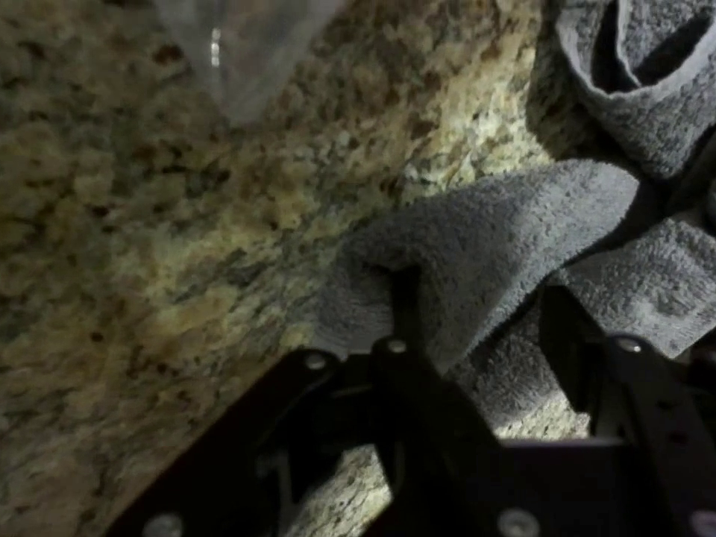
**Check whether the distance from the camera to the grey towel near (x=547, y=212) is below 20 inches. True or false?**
true

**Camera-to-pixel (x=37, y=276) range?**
5.5 inches

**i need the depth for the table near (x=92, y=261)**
5.8 inches

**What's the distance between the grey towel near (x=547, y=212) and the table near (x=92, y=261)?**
5.9 inches

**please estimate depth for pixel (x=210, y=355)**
7.1 inches

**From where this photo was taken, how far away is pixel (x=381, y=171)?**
7.5 inches

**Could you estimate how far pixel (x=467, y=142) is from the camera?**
8.1 inches

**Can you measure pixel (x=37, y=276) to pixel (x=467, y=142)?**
5.8 inches

